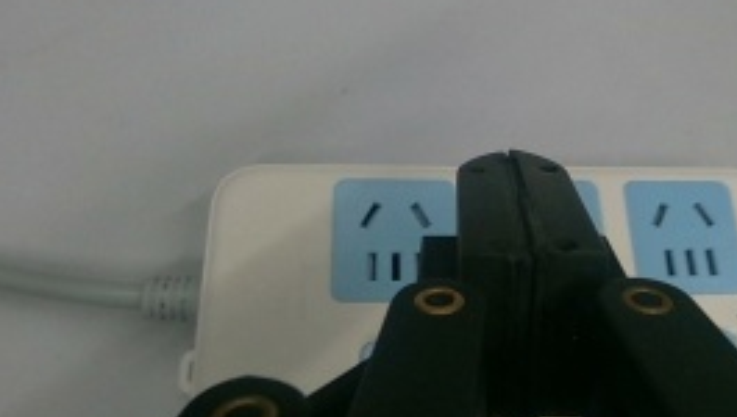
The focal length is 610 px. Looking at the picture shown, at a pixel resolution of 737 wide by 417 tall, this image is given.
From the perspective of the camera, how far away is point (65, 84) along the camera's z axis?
21.8 centimetres

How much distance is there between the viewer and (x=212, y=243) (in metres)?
0.170

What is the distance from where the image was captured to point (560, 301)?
7.7cm

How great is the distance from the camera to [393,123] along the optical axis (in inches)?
8.32

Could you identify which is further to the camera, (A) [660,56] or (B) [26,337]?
(A) [660,56]

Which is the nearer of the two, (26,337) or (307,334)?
(307,334)

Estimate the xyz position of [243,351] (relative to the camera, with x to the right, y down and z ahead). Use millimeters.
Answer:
(-31, 36, 161)

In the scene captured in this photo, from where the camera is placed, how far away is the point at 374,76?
217mm

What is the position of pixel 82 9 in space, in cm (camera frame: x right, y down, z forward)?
(-10.2, -7.2, 22.6)

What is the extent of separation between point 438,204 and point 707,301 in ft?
0.265

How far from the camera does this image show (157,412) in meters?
0.186

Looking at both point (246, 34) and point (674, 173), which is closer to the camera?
point (674, 173)

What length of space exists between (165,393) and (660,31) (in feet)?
0.703

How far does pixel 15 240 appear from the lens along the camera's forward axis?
202 mm

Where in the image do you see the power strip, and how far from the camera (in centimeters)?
[279, 234], 16.9 centimeters

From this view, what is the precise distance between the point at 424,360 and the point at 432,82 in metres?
0.165

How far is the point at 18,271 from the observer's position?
0.194 m

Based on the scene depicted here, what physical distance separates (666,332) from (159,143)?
7.18 inches
